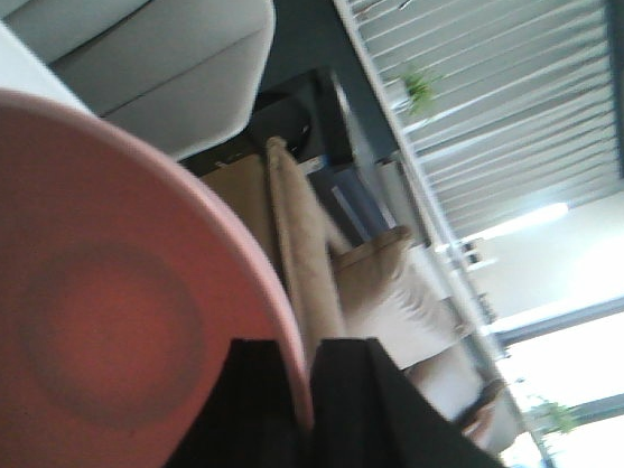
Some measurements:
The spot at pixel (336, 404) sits 99 mm from the camera.
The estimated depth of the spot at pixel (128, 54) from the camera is 992 mm.
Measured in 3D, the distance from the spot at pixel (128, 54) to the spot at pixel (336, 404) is 1018 mm.
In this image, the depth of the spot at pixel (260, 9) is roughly 1019 mm.
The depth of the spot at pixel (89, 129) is 116 mm.
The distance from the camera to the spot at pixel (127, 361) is 181 mm.
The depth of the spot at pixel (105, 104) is 1039 mm.
